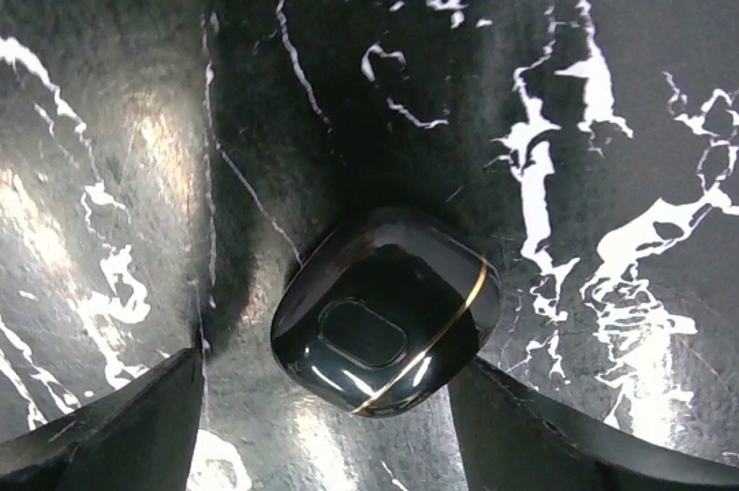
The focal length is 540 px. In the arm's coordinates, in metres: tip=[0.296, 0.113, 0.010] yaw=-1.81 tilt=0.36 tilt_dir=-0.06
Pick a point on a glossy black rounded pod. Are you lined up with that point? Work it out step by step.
Glossy black rounded pod: at (394, 304)
Going straight down, the gripper lands at: (321, 363)
Error right in the picture: about 0.018 m
Error up in the picture: about 0.031 m
Picture right, in the arm's axes = (cos(yaw), sin(yaw)) = (cos(-1.81), sin(-1.81)) = (-0.237, -0.972)
Picture up, in the arm's axes = (-sin(yaw), cos(yaw)) = (0.972, -0.237)
Move = error right * picture right + error up * picture up = 0.018 * (-0.237, -0.972) + 0.031 * (0.972, -0.237) = (0.026, -0.025) m
Target = tip + move = (0.296, 0.113) + (0.026, -0.025) = (0.322, 0.088) m
Distance to move = sqrt(0.026^2 + (-0.025)^2) = 0.036 m
Lined up (within 0.02 m)? 0.036 >= 0.02, so no
